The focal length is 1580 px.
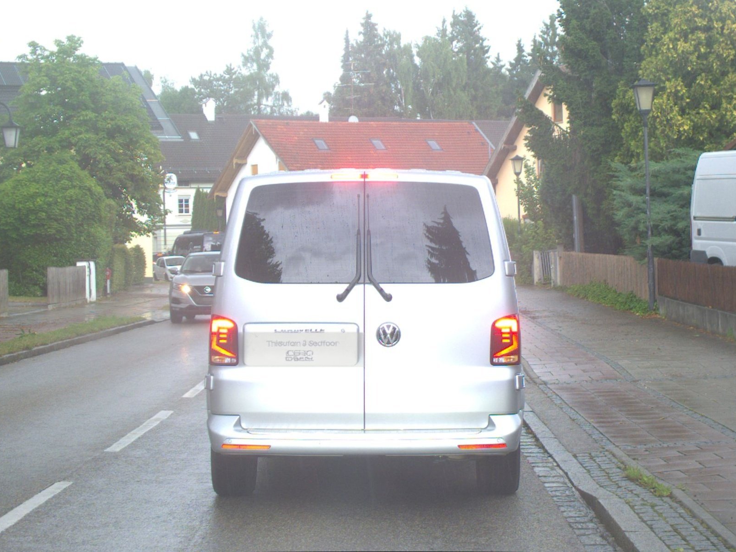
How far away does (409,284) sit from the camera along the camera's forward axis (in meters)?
8.71

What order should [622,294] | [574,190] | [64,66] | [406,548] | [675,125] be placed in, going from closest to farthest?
[406,548]
[675,125]
[622,294]
[574,190]
[64,66]

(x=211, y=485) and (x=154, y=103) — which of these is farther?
(x=154, y=103)

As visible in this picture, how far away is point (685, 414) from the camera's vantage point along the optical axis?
46.5 ft

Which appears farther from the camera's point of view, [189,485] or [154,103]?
[154,103]

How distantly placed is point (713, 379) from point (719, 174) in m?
8.96

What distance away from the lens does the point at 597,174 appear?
119 ft

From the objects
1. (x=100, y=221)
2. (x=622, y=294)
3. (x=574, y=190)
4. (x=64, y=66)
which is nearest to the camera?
(x=622, y=294)

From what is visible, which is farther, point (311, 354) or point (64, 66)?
point (64, 66)

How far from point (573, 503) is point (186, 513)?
2.13m

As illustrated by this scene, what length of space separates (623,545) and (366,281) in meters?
1.97

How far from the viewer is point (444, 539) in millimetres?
8528

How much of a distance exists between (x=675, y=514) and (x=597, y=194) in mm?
28058

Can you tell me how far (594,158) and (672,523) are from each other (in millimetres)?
28137

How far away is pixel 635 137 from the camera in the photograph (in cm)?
3443

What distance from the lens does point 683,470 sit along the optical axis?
1045 cm

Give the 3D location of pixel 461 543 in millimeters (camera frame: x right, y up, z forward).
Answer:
(507, -1448, 8573)

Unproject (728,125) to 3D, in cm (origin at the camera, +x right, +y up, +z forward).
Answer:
(691, 287, 3016)

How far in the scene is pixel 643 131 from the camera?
32.7 meters

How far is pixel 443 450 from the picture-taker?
8600 mm

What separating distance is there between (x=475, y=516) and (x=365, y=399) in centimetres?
88

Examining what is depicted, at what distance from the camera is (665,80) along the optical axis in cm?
3172

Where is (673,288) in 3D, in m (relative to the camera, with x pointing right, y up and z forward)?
(5.58, -0.23, 28.72)
